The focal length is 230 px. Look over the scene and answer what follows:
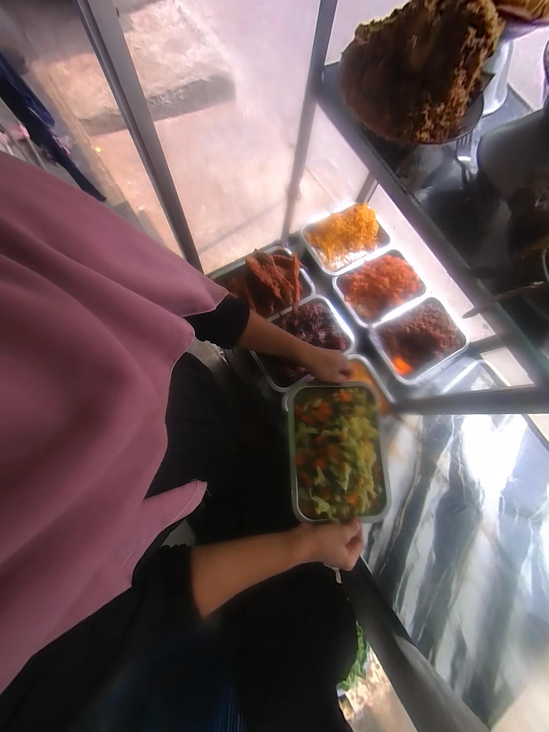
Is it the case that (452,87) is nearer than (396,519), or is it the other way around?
(452,87)

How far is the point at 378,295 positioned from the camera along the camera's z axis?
646 millimetres

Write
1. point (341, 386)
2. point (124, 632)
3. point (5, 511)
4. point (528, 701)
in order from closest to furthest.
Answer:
point (5, 511), point (341, 386), point (124, 632), point (528, 701)

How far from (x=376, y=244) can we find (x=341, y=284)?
20.0 centimetres

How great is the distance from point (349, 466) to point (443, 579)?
437mm

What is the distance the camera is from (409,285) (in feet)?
2.048

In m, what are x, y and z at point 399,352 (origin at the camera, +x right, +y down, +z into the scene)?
(0.338, -0.038, 0.625)

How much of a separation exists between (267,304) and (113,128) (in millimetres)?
1898

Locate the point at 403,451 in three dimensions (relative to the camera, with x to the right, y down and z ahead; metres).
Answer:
(0.327, 0.217, 0.585)

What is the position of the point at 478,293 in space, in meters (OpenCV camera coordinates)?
(0.265, -0.094, 0.299)

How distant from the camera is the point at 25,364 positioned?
129 millimetres

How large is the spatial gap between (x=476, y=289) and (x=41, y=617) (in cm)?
47.9

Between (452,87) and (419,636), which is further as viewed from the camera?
(419,636)

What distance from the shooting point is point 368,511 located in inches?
17.20

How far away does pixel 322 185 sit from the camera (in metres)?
1.842

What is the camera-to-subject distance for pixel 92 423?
0.142 metres

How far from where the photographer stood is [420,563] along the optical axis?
20.89 inches

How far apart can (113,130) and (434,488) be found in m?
2.486

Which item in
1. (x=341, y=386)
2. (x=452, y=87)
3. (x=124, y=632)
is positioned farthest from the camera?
(x=124, y=632)

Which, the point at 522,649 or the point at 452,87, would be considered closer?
the point at 452,87

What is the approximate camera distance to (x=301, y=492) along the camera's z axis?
42.7 centimetres

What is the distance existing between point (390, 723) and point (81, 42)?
13.044 ft

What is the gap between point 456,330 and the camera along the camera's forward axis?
2.005 feet
